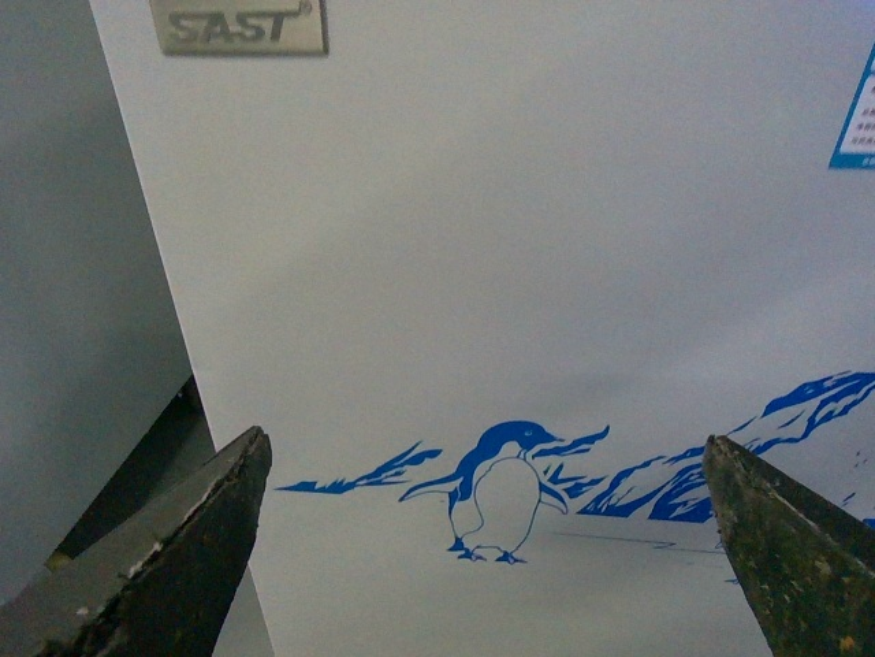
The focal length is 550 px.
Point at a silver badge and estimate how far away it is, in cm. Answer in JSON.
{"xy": [239, 25], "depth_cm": 21.4}
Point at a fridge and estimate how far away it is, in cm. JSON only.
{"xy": [547, 274], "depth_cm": 25.8}
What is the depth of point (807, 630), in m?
0.08
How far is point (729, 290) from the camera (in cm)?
25.7
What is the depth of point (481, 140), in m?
0.23
